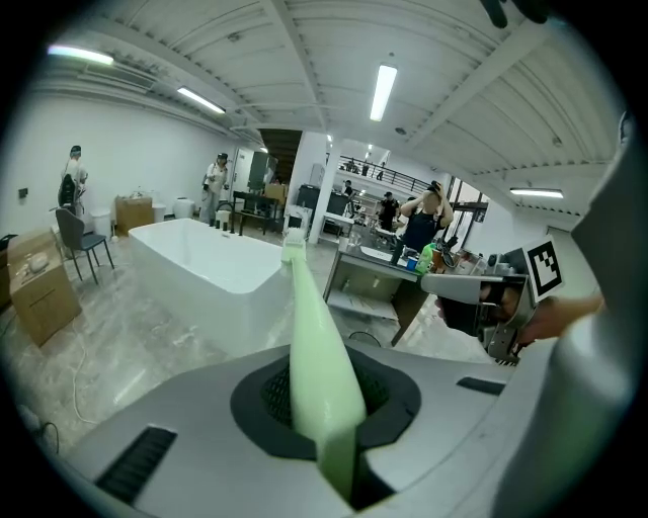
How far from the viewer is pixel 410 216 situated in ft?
4.93

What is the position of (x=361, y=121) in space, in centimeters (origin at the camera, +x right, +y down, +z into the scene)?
(76.7, -286.4, 248.8)

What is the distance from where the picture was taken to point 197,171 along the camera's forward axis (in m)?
3.15

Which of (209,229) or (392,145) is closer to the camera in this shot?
(209,229)

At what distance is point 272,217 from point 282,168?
2.16 m

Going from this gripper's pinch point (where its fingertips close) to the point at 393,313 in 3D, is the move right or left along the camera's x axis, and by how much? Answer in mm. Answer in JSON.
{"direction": "right", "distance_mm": 687}

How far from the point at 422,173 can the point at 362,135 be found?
641.7cm

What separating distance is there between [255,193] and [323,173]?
2524 mm

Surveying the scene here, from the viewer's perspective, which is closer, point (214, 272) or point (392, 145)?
point (214, 272)

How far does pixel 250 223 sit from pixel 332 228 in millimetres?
2186

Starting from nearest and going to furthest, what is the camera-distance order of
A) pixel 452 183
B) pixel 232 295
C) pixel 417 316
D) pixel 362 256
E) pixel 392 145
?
pixel 232 295
pixel 362 256
pixel 417 316
pixel 392 145
pixel 452 183

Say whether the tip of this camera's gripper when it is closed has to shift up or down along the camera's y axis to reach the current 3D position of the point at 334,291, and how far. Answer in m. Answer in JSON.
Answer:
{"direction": "down", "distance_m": 0.282}

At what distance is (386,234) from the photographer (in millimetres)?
3205

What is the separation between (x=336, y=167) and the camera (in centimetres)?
314.6

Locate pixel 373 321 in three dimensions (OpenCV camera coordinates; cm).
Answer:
(53.3, 68.6, 158.4)

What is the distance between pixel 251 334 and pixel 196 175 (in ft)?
15.70

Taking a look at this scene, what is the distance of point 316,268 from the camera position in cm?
244.5

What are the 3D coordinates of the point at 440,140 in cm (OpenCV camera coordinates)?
(219.8, -227.1, 203.0)

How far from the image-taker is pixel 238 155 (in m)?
4.32

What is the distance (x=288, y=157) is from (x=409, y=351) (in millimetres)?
5618

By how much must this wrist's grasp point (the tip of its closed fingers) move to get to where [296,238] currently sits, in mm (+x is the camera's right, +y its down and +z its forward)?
(-57, -90, 147)

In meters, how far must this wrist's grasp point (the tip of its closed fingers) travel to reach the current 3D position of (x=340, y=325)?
1.44

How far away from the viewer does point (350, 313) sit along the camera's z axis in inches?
63.96

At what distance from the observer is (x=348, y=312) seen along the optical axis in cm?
163.6

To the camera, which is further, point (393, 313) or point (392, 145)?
point (392, 145)

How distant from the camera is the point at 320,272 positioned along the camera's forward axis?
2.36 metres

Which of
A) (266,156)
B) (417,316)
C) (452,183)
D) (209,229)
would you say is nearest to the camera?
(209,229)
